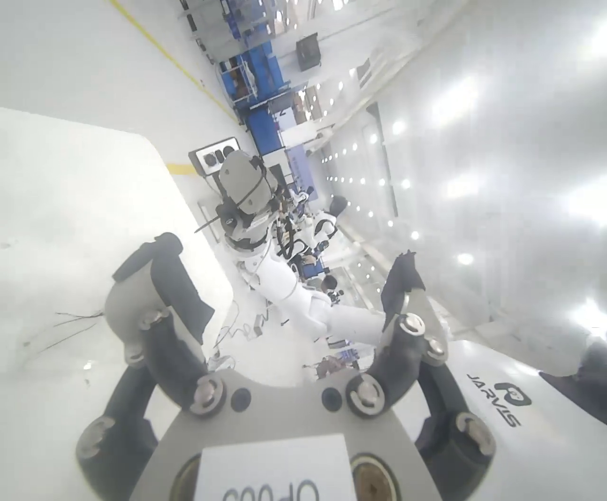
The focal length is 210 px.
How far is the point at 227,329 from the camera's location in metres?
1.981

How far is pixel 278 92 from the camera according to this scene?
5334 mm

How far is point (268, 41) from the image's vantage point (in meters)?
4.679

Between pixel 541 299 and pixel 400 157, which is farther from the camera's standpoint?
pixel 400 157

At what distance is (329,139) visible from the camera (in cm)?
717.2

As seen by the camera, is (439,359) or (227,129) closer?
(439,359)

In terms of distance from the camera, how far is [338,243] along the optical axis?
742.7 centimetres

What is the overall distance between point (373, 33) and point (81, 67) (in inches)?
226.54

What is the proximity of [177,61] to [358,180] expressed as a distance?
19.241ft

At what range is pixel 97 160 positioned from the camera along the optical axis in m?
0.441

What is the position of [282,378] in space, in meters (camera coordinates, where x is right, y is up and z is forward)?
(-0.133, -1.798, 2.940)

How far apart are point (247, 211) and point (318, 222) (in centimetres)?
242.3

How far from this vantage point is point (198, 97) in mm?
3440

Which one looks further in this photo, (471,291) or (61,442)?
(471,291)

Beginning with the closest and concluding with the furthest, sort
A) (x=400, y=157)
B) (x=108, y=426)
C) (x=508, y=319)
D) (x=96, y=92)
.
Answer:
1. (x=108, y=426)
2. (x=96, y=92)
3. (x=508, y=319)
4. (x=400, y=157)

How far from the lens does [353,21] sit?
14.613 ft

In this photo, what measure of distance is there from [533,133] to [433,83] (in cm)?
208.7

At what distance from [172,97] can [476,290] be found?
6.480 metres

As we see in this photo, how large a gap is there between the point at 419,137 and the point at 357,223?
134.10 inches

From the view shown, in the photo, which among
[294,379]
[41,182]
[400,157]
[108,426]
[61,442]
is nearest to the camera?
[108,426]

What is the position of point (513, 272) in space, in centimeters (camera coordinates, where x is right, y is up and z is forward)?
(403.2, -42.0, 384.9)

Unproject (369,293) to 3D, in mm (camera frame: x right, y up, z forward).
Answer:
(2320, -1335, 6340)

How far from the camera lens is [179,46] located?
3272 mm
